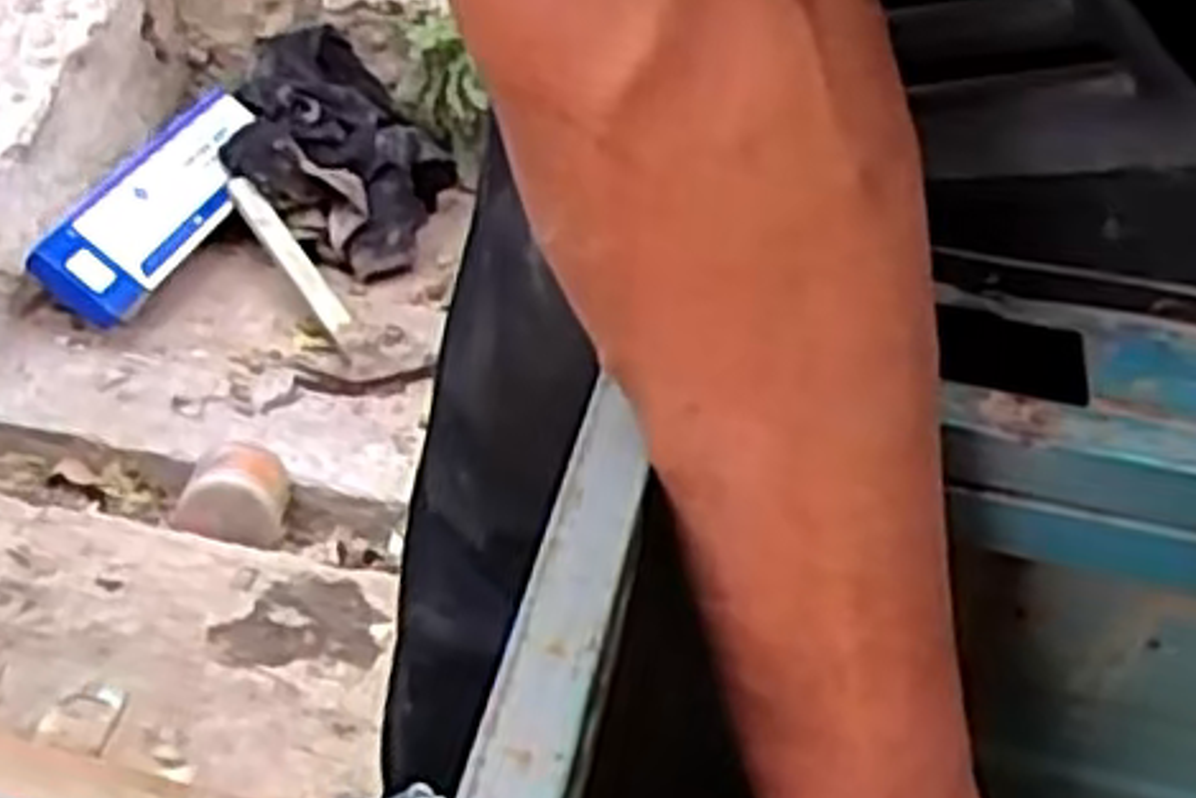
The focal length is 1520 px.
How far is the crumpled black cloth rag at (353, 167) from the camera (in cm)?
161.9
